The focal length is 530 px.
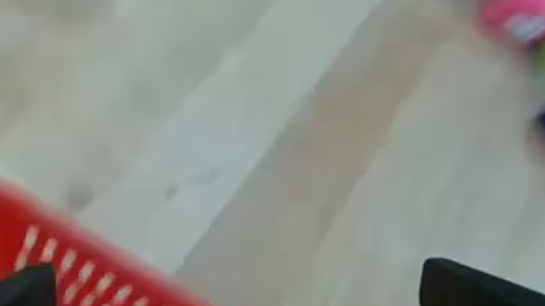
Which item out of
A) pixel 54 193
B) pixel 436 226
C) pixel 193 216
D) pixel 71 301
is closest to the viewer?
pixel 71 301

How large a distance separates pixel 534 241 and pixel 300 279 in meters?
0.159

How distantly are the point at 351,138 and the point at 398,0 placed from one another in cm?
11.5

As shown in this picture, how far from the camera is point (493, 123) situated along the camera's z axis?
0.354 metres

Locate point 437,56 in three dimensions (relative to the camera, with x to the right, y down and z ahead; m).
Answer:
(0.101, -0.060, 0.355)

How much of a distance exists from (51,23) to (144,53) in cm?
4.6

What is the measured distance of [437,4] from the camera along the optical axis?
37.6 centimetres

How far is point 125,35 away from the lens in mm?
255

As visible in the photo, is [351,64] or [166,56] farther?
[351,64]

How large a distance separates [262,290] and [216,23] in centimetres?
14.1

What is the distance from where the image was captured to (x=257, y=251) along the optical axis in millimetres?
243

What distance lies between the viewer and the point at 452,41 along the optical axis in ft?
1.205

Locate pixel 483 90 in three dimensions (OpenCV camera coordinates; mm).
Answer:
(131, -39, 362)

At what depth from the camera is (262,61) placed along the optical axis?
0.289 metres

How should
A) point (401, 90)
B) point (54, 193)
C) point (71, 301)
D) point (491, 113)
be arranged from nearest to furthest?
point (71, 301), point (54, 193), point (401, 90), point (491, 113)

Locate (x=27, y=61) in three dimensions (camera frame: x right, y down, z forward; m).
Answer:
(-0.110, -0.042, 0.226)

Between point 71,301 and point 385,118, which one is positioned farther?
point 385,118

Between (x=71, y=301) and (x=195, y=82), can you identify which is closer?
(x=71, y=301)

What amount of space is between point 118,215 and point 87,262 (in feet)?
0.186

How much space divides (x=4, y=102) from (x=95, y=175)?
0.166ft

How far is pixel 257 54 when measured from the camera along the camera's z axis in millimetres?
289

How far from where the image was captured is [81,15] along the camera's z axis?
248 mm

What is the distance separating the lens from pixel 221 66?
275 mm
